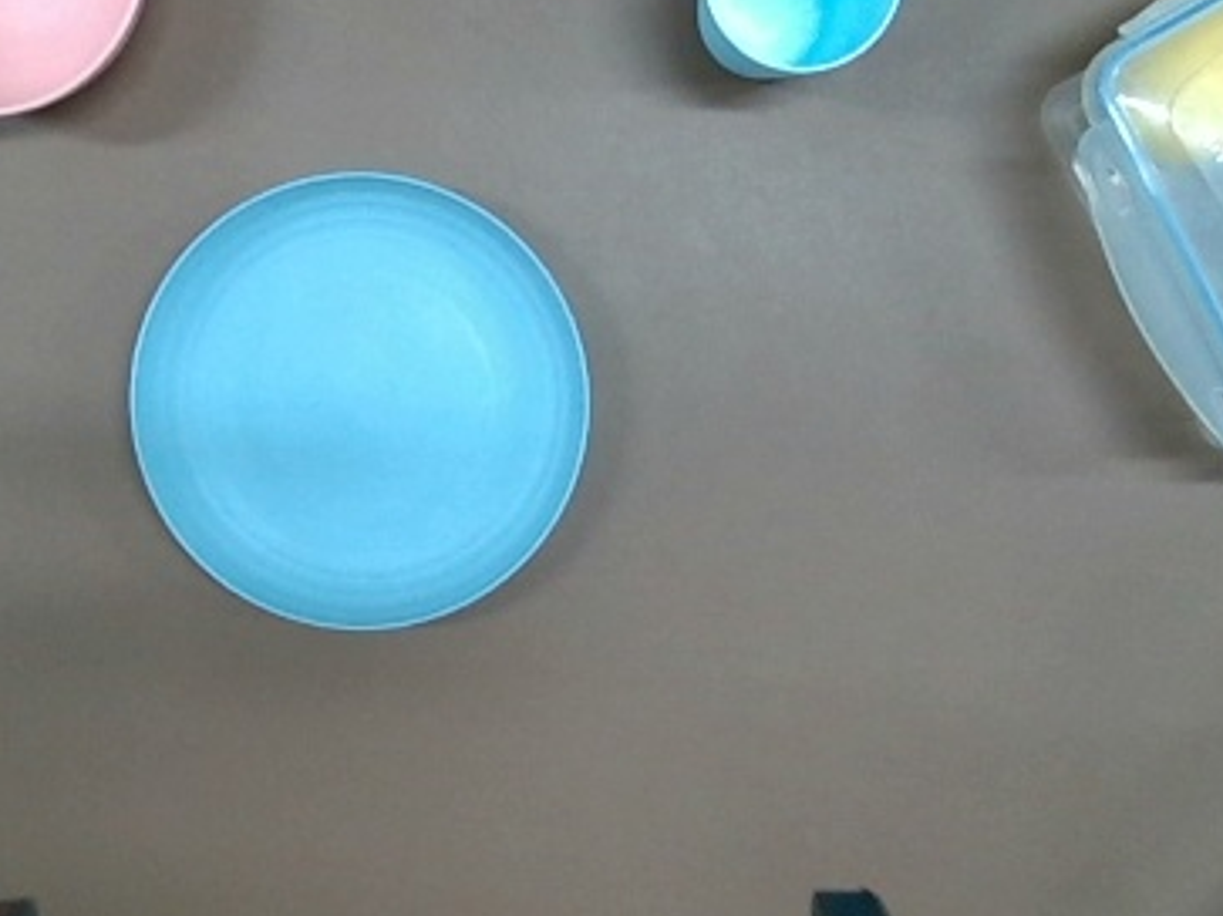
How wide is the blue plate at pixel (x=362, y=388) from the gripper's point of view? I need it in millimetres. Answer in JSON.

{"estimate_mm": 202}

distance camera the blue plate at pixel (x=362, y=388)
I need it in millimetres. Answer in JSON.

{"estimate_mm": 586}

